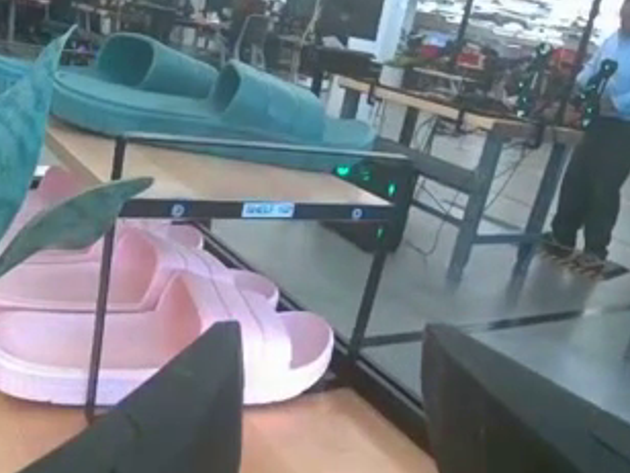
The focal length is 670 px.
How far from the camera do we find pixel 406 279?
3.51m

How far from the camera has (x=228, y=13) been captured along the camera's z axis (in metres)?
4.14

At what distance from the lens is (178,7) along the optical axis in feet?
13.35

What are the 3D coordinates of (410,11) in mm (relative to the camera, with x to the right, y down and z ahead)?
(571, -1380, 4173)

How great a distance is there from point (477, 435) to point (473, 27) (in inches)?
174.38

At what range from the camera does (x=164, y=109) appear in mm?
490

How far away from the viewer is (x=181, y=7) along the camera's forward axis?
13.363ft

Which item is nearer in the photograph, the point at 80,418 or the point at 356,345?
the point at 80,418

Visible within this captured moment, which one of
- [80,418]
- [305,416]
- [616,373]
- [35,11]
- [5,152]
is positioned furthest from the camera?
[35,11]

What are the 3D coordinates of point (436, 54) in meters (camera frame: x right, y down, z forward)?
(0.713, -1.085, 4.068)

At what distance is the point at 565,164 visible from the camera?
4019mm

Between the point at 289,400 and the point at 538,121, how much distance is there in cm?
357.9

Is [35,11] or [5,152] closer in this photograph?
[5,152]

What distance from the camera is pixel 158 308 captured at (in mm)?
504

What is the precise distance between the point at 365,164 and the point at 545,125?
3.52 m

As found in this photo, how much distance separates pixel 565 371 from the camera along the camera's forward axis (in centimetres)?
287.6

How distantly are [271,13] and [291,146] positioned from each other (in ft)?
12.99
